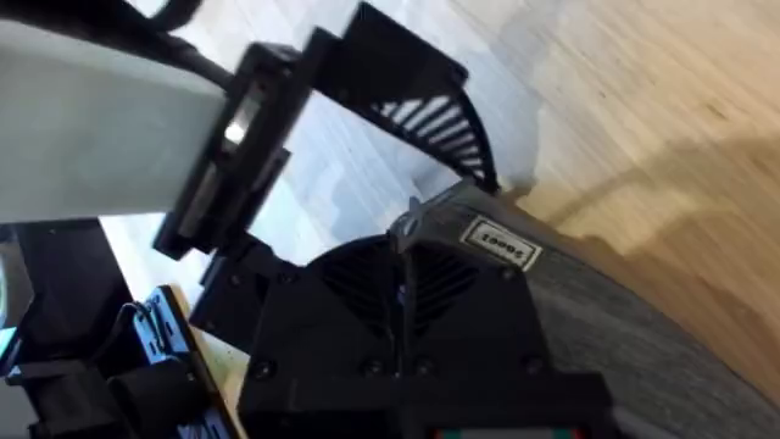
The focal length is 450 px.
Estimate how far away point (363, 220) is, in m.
0.323
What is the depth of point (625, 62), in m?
0.230
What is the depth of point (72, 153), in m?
0.137
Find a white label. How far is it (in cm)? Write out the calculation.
Position in the image: (500, 242)
Endpoints: (468, 226), (535, 259)
Apparent span = √((535 − 468)² + (259 − 226)²) = 75 px
Real span ≈ 3.5 cm
Distance from the camera = focal length × real span ÷ apparent span = 450 × 3.5 ÷ 75 = 21.0 cm
